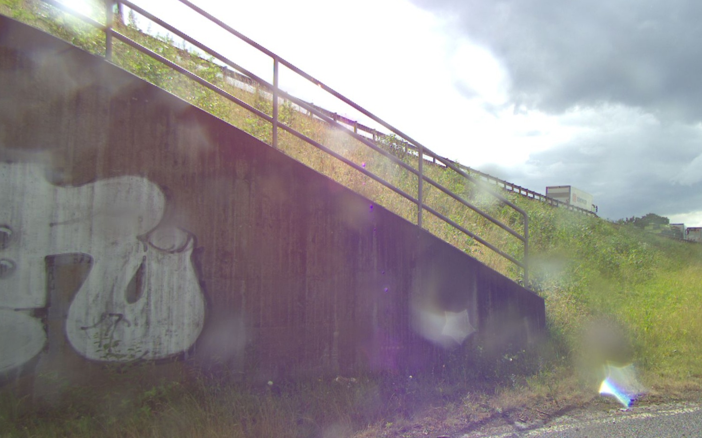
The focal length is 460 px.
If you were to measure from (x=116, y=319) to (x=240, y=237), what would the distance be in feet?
4.96

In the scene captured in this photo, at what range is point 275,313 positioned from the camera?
5585mm

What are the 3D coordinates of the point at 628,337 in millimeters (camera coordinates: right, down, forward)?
(4927, 2022, 7841)

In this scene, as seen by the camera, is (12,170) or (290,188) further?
(290,188)

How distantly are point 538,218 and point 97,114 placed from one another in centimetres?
1869

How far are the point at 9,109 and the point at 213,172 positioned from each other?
1.90m

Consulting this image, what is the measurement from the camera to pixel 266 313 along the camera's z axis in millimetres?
5517

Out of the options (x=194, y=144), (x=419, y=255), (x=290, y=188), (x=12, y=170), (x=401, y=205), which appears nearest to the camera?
(x=12, y=170)

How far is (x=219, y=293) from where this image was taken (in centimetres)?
532

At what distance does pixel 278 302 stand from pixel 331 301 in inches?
26.2

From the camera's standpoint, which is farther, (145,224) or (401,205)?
(401,205)

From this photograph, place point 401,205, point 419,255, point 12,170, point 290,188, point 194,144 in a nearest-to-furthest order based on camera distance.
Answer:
point 12,170, point 194,144, point 290,188, point 419,255, point 401,205

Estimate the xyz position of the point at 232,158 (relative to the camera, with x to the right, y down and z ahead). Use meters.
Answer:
(-1.38, -0.67, 5.58)

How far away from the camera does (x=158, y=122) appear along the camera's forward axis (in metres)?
5.27

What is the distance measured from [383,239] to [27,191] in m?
3.93

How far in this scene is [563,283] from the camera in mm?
9185

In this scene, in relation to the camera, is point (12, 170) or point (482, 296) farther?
point (482, 296)

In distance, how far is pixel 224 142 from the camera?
551 cm

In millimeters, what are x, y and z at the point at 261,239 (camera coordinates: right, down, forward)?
(-1066, 249, 5629)

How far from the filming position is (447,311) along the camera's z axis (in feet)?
21.1

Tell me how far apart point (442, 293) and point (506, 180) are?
2859 cm

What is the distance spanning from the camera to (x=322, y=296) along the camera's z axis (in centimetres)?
580

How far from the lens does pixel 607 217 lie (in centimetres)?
4275
